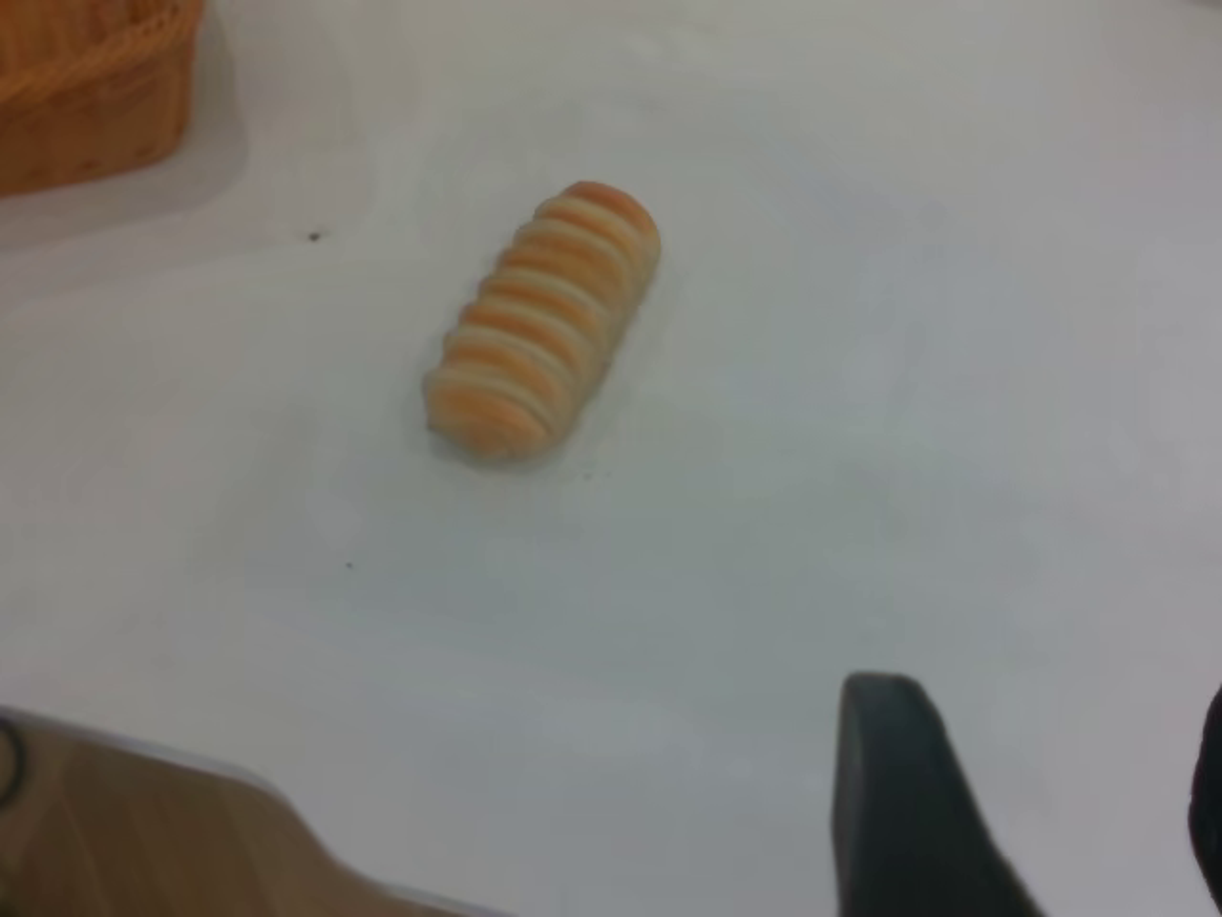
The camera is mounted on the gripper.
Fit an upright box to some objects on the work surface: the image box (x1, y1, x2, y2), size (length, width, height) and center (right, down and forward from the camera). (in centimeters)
1. bread roll: [424, 181, 661, 460], [13.8, 6.0, 4.4], [-2.6, -5.6, 50.3] cm

